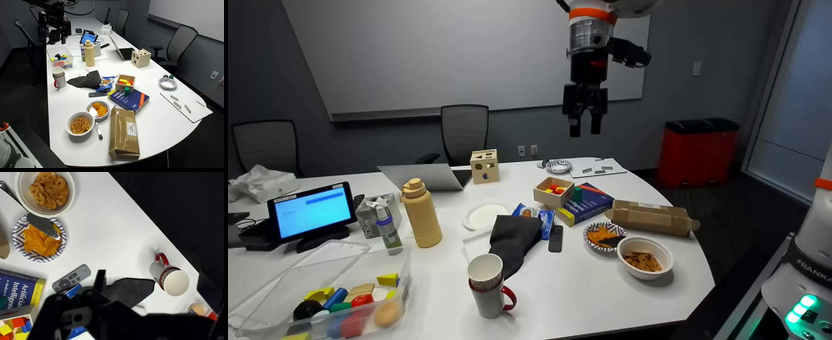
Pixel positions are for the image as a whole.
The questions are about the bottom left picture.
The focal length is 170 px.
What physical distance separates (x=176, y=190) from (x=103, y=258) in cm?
106.7

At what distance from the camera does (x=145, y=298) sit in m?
0.671

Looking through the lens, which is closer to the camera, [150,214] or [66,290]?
[66,290]

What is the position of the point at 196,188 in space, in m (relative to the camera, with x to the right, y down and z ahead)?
(0.692, -0.551, 1.383)

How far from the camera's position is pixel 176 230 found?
1.449 metres

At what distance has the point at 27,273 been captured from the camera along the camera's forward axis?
58.4 centimetres

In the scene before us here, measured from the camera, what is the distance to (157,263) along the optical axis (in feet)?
2.020

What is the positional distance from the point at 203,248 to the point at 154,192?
693 mm

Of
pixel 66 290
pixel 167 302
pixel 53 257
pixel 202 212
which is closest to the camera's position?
pixel 53 257

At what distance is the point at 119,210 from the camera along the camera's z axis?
22.79 inches

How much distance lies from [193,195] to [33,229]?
1314mm

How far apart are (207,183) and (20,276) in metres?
1.518

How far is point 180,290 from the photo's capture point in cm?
54.1

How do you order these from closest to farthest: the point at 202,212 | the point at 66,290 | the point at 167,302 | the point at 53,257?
the point at 53,257
the point at 66,290
the point at 167,302
the point at 202,212

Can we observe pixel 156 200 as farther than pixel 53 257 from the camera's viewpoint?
Yes

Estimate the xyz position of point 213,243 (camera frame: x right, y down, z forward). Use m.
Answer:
(0.944, -0.113, 1.550)

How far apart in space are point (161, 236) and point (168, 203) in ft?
2.838

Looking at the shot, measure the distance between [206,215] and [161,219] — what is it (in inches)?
16.54

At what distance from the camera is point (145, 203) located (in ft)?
4.410

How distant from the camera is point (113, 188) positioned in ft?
1.827

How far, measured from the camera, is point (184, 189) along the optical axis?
136.5 centimetres

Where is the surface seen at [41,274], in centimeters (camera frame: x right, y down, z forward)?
(-23.9, 6.3, 59.3)
